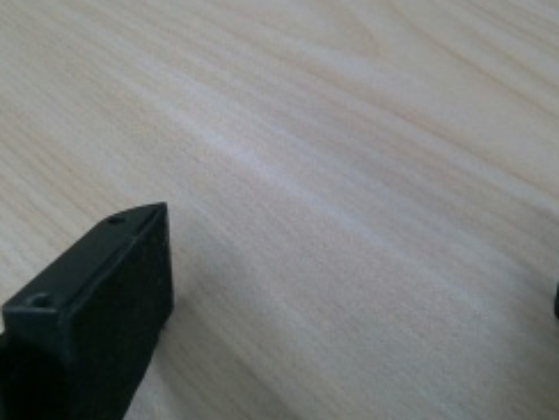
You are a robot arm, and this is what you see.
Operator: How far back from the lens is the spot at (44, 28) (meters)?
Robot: Its depth is about 0.145 m.
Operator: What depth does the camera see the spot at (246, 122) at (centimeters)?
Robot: It's about 12.6 cm away.
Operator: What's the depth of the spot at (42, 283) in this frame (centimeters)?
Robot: I'd say 6.5 cm.
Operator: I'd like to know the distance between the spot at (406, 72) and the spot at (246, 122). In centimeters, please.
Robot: Looks like 4.5 cm.
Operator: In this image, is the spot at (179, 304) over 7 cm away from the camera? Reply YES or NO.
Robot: YES
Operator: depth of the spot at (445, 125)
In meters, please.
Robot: Close to 0.123 m.
